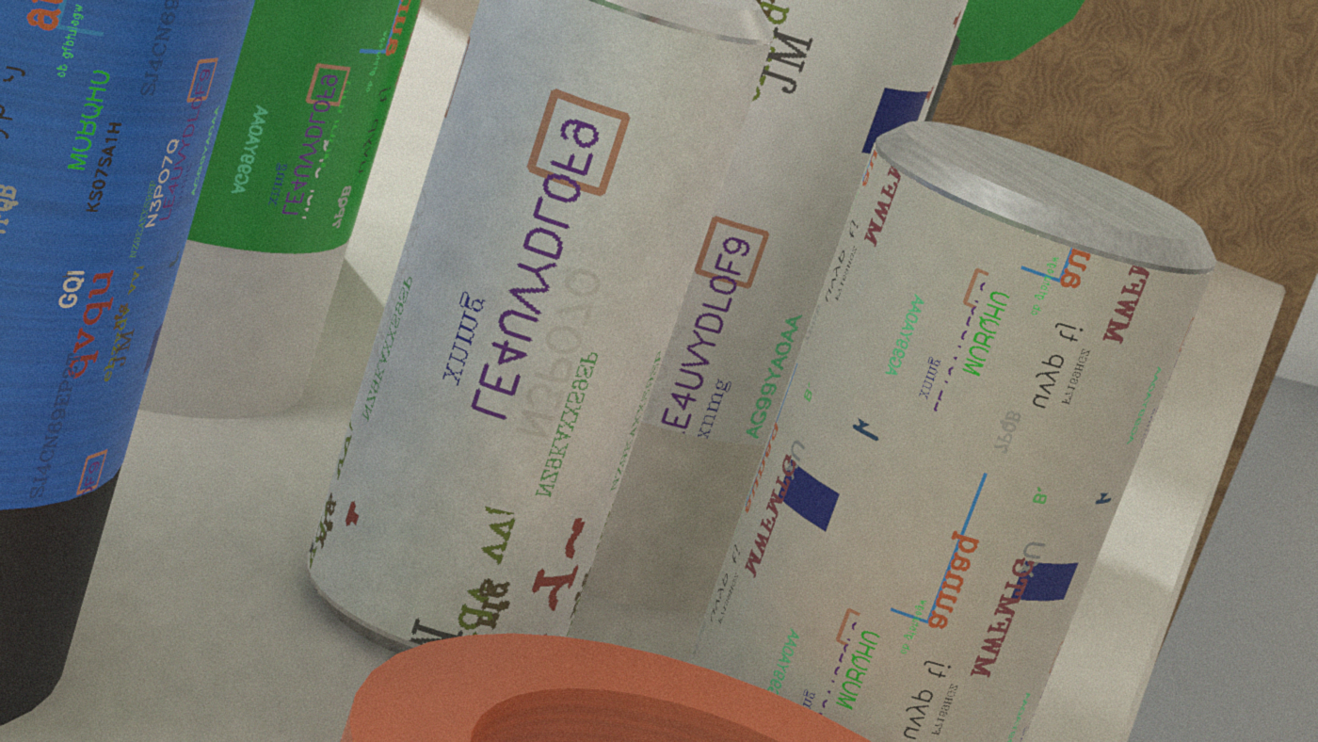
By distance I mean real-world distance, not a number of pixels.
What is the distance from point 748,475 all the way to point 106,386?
0.18 m

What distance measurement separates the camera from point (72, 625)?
0.43 metres

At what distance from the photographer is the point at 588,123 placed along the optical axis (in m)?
0.45

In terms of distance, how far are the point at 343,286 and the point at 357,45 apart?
0.501ft

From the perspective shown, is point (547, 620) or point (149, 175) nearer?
point (149, 175)

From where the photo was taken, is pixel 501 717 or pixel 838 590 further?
pixel 838 590

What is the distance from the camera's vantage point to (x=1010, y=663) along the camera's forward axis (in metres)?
0.47

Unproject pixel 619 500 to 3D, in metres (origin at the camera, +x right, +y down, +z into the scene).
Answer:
(-0.008, 0.027, 0.540)

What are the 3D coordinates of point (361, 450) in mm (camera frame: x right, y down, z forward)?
(-56, 15, 484)

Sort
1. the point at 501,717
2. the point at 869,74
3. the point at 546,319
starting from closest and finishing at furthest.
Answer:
the point at 501,717 < the point at 546,319 < the point at 869,74

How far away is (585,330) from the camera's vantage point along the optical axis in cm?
46.6

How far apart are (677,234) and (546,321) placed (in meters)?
0.03

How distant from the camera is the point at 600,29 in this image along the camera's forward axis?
1.472 ft

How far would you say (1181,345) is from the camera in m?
0.47

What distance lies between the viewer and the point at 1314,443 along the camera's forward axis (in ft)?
14.27

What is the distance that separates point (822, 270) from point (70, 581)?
184 mm

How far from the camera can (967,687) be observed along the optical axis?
0.47 m

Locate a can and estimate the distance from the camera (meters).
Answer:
(954, 437), 0.455 meters
